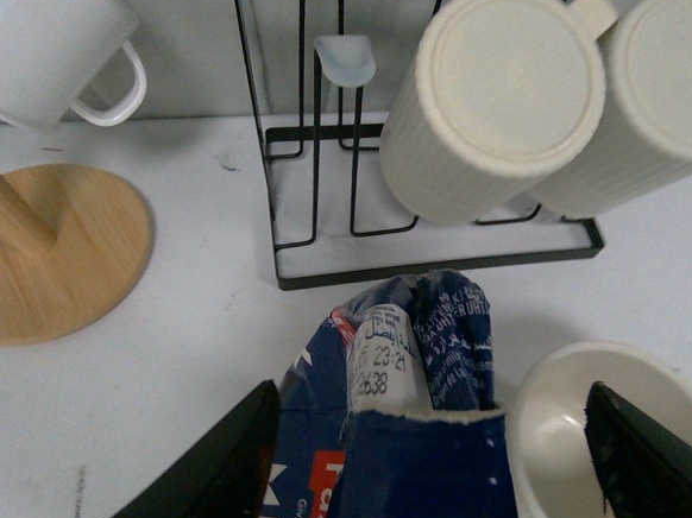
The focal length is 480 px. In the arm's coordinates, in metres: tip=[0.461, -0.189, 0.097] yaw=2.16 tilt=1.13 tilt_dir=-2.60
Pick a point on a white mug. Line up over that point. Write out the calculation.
White mug: at (501, 100)
Spot straight below the gripper: (422, 385)
Gap right in the image: about 0.034 m
Gap up in the image: about 0.114 m
Image right, in the arm's axes = (cos(yaw), sin(yaw)) = (cos(2.16), sin(2.16)) = (-0.556, 0.831)
Image up, in the arm's axes = (-sin(yaw), cos(yaw)) = (-0.831, -0.556)
Move = gap right * image right + gap up * image up = 0.034 * (-0.556, 0.831) + 0.114 * (-0.831, -0.556) = (-0.114, -0.035) m
Target = tip + move = (0.461, -0.189) + (-0.114, -0.035) = (0.347, -0.224) m
Length of the move = sqrt((-0.114)^2 + (-0.035)^2) = 0.119 m
Lined up to begin with (within 0.02 m)? 0.119 >= 0.02, so no
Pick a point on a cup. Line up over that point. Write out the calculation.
Cup: at (62, 37)
Spot straight below the gripper: (422, 385)
Gap right in the image: about -0.137 m
Gap up in the image: about 0.147 m
Image right, in the arm's axes = (cos(yaw), sin(yaw)) = (cos(2.16), sin(2.16)) = (-0.556, 0.831)
Image up, in the arm's axes = (-sin(yaw), cos(yaw)) = (-0.831, -0.556)
Move = gap right * image right + gap up * image up = -0.137 * (-0.556, 0.831) + 0.147 * (-0.831, -0.556) = (-0.046, -0.196) m
Target = tip + move = (0.461, -0.189) + (-0.046, -0.196) = (0.415, -0.385) m
Length of the move = sqrt((-0.046)^2 + (-0.196)^2) = 0.201 m
Lined up to begin with (within 0.02 m)? 0.201 >= 0.02, so no
